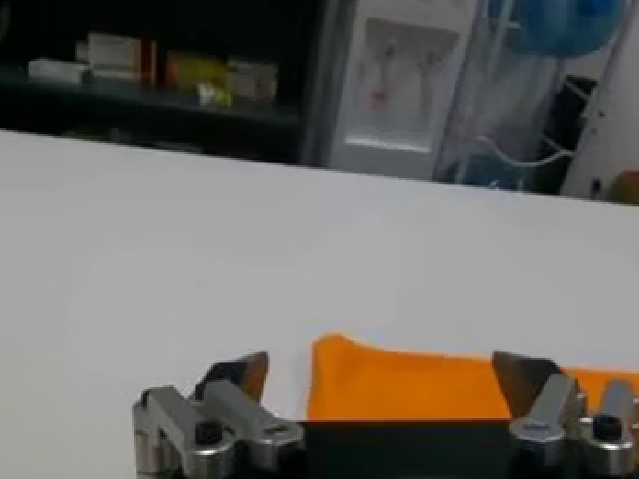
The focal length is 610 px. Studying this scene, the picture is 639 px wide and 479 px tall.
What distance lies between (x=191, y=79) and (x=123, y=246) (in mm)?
1368

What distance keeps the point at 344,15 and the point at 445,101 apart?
1.103ft

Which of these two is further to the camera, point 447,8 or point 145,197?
point 447,8

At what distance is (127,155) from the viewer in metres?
0.539

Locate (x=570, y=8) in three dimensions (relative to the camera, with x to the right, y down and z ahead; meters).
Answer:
(0.587, -0.540, 1.368)

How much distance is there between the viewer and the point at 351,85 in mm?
1491

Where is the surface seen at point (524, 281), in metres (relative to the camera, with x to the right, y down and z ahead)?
(0.158, 0.033, 0.460)

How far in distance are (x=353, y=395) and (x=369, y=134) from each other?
1.303 metres

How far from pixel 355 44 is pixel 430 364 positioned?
1.202 metres

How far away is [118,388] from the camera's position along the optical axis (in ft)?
1.026

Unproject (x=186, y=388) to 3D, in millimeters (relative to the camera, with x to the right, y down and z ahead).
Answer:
(-68, 77, 319)

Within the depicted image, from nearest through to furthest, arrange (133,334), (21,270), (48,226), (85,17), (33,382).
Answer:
1. (33,382)
2. (133,334)
3. (21,270)
4. (48,226)
5. (85,17)

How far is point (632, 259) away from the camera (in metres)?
0.522

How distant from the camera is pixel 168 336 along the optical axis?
13.77 inches

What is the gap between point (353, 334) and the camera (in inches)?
14.76

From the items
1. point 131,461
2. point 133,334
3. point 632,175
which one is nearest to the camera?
point 131,461

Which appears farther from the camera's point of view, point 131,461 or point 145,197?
point 145,197

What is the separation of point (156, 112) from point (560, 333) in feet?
4.472

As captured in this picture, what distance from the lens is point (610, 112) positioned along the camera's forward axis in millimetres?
1951

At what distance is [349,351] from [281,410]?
0.058 meters

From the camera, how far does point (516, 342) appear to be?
0.394m

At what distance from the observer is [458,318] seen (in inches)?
15.99
